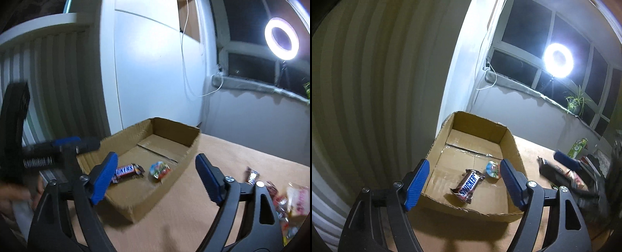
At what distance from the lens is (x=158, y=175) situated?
0.220m

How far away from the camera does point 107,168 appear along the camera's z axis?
0.088 m

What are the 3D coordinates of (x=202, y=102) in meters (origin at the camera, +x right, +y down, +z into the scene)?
(0.303, -0.155, 0.721)

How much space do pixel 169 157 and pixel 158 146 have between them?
0.052m

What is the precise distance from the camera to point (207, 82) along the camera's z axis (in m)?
0.676

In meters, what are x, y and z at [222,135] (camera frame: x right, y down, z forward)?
(0.459, 0.068, 0.730)

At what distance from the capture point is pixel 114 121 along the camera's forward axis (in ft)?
0.901

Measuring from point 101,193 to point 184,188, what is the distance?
0.591 feet

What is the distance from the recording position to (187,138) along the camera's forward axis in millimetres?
322

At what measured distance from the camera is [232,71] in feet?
3.653

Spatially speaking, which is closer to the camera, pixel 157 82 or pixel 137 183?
pixel 137 183

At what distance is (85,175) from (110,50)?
0.250m

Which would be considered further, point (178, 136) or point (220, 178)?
point (178, 136)

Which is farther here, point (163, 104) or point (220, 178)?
point (163, 104)

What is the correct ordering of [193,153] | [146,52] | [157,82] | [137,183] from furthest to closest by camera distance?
1. [157,82]
2. [146,52]
3. [193,153]
4. [137,183]

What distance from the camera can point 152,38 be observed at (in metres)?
0.298

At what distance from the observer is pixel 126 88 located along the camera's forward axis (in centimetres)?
28.3

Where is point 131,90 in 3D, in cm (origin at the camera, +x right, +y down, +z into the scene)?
(-6.1, -9.3, 29.9)

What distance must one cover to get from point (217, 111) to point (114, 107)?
0.669 meters

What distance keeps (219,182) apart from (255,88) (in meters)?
0.720

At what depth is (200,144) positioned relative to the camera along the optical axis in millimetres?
335

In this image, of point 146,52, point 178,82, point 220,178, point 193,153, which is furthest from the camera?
point 178,82

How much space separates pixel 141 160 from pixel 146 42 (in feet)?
1.065
